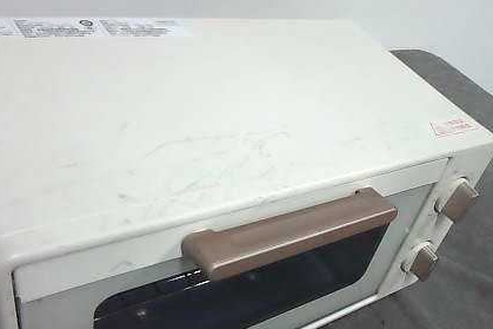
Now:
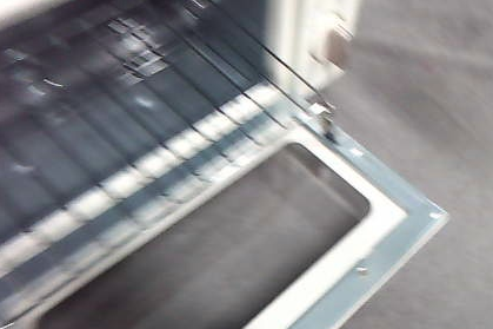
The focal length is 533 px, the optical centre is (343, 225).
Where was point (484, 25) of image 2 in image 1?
out of view
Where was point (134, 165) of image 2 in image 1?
[244, 325]
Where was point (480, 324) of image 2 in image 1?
out of view
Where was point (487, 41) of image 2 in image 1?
out of view
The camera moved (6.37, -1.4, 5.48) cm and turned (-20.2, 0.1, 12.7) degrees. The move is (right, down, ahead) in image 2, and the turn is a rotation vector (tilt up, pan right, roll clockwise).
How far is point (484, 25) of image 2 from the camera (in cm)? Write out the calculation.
Match in image 1: out of view, so can't triangulate
Depth ≈ 59.2 cm
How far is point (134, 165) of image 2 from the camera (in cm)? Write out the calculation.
Match in image 1: (244, 325)
Lens distortion: small
Corrected for the turn = (244, 325) rotated by (20.2, -0.1, -12.7) degrees = (247, 156)
Disparity in x = 247 − 134 = 113 px
Pixels from centre = 247 − 343 = -96 px
Depth = (focal length × move right − pixels from centre × move ahead) / disparity = (533 × 6.37 − (-96) × 5.48) / 113 = (3395.21 − (-526.08)) / 113 = 3921.29 / 113 = 34.7 cm
